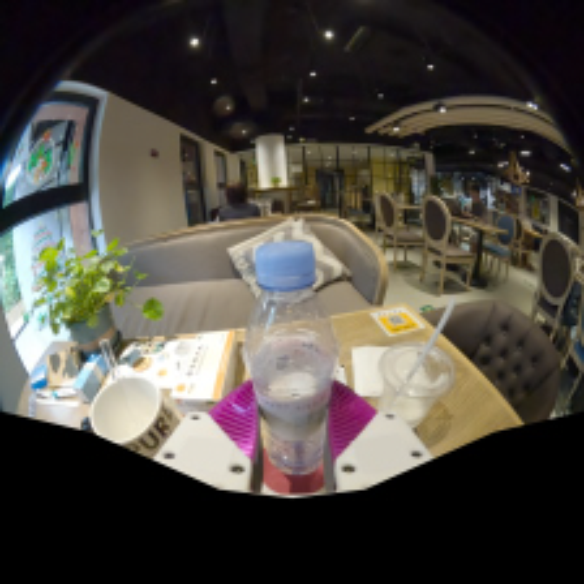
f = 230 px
- How far is the small yellow card from me, looking through this camera? Answer "unknown" if you can't see it.
- 18.0 inches
- Pixel [321, 110] is how far from pixel [387, 118]?
- 55.9 inches
- please estimate depth for the light wooden tabletop at [457, 353]
Answer "unknown" if you can't see it.
- 13.3 inches
- Identify the one closer to the camera: the white cup at [126, 410] or pixel [327, 282]. Answer "unknown" if you can't see it.
- the white cup at [126, 410]
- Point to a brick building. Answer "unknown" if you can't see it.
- unknown
